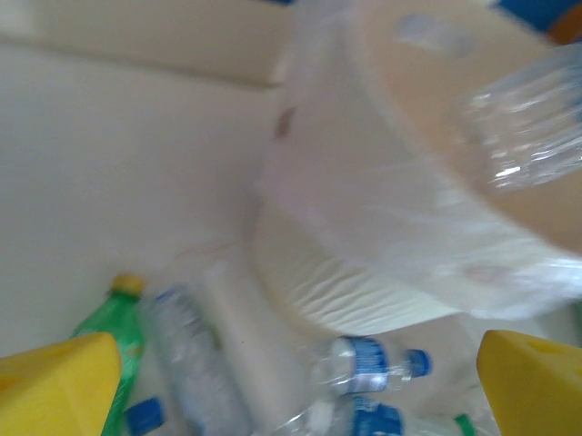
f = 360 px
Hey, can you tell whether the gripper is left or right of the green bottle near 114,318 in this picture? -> Right
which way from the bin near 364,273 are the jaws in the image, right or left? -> Left
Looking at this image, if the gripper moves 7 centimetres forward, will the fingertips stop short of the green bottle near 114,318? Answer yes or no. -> Yes
